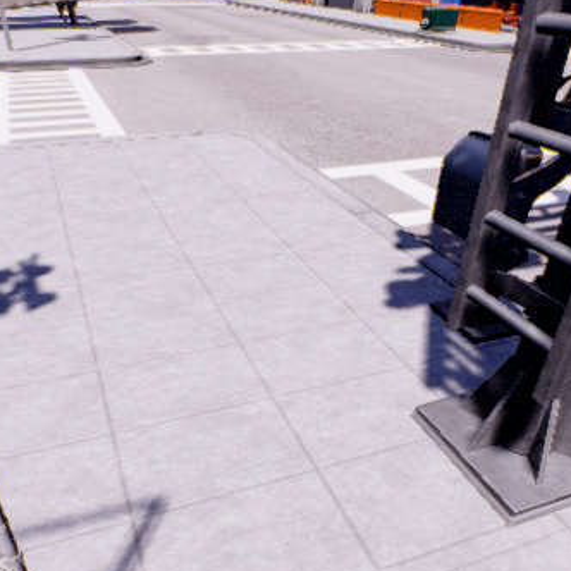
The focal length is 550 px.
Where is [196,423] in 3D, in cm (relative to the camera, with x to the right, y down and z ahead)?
(-67, 105, 397)

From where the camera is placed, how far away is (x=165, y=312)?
538cm

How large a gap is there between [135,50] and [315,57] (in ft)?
23.9

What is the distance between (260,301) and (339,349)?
1109 mm

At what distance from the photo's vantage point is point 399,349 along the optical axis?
495cm

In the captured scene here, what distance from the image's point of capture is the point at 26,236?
688cm

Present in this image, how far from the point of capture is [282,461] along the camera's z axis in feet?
12.0

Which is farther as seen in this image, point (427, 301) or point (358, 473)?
point (427, 301)

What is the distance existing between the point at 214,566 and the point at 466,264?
2.32 m

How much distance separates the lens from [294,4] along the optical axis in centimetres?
5388

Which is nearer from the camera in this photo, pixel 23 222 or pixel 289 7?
pixel 23 222

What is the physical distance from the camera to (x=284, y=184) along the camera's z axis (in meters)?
8.93

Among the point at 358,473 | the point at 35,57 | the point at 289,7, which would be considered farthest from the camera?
the point at 289,7

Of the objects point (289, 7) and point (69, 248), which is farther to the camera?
point (289, 7)

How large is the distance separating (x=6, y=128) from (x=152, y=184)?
6147mm

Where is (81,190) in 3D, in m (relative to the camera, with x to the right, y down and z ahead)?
(-3.09, -1.38, 8.45)

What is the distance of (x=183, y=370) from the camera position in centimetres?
455

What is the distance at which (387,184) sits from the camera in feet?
32.6

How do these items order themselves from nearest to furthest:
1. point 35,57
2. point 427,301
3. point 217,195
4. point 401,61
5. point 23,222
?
point 427,301, point 23,222, point 217,195, point 35,57, point 401,61

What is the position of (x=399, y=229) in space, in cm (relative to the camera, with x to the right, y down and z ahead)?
(147, -67, 739)

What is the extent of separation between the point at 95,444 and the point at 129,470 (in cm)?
38

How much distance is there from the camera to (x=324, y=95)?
56.0 ft

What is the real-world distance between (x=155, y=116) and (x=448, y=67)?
13.1m
